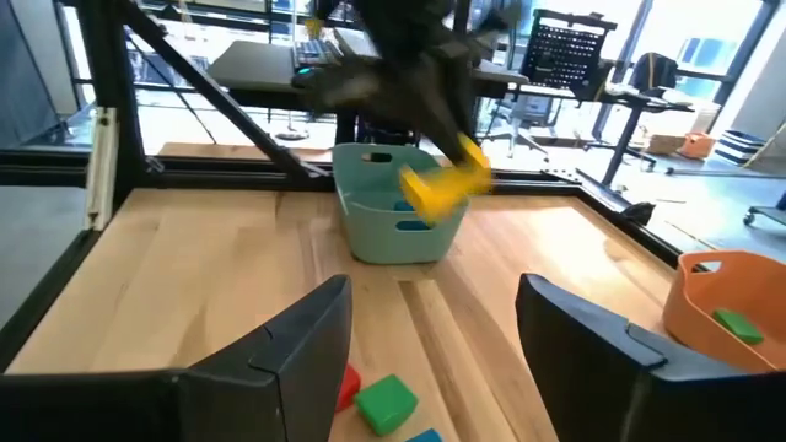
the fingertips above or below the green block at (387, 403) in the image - above
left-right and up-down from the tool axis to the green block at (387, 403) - left 20mm and down 167mm
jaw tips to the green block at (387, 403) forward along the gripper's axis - 128mm
